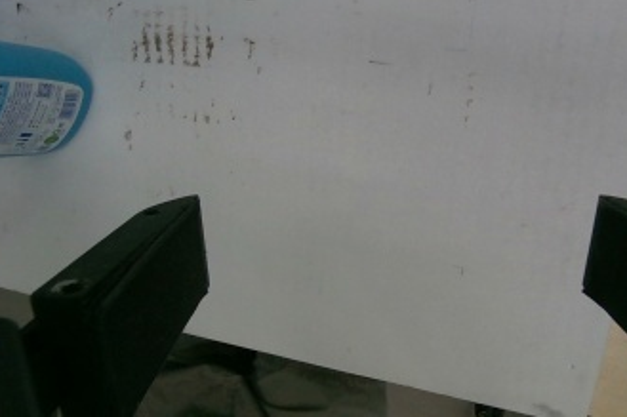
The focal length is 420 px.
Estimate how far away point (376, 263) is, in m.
0.309
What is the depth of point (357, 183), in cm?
30.4
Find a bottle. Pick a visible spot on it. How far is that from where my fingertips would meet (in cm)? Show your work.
Where the fingertips would meet: pixel (388, 212), depth ~ 11.2 cm
Bottle: pixel (21, 84), depth ~ 28.2 cm
Forward = object depth - fingertip depth = 28.2 - 11.2 = 17.0 cm
Right of the fingertips ~ -23.8 cm
Down from the fingertips ~ -7.8 cm
Total distance = sqrt(forward**2 + right**2 + down**2) = sqrt(17.0**2 + (-23.8)**2 + (-7.8)**2) = 30.3 cm
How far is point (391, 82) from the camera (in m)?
0.289
